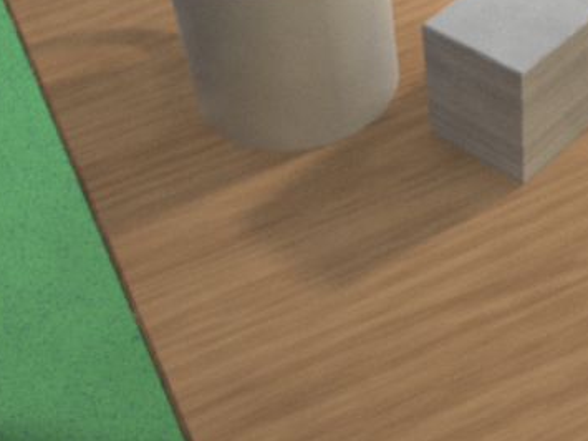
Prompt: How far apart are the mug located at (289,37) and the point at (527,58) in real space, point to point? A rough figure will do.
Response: 92 mm

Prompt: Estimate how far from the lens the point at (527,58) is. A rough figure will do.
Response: 454 mm

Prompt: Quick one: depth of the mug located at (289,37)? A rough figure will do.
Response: 481 mm

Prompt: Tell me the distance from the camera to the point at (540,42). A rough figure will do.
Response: 460 mm

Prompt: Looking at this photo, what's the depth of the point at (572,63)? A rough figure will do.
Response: 472 mm

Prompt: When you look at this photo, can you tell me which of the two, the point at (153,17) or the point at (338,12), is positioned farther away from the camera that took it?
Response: the point at (153,17)

